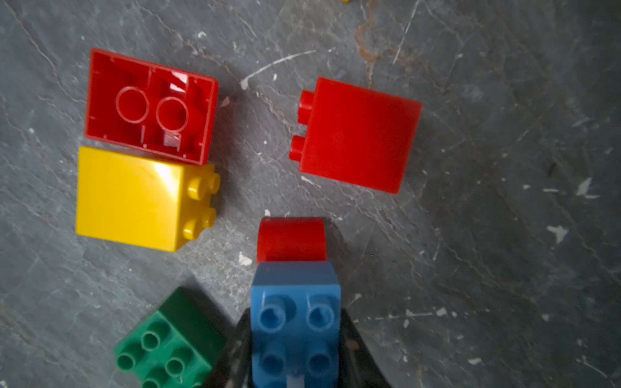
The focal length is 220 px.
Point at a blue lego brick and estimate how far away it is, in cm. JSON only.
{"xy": [296, 288], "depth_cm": 7.4}
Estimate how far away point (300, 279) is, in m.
0.078
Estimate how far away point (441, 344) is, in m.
0.125
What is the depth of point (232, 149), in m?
0.109
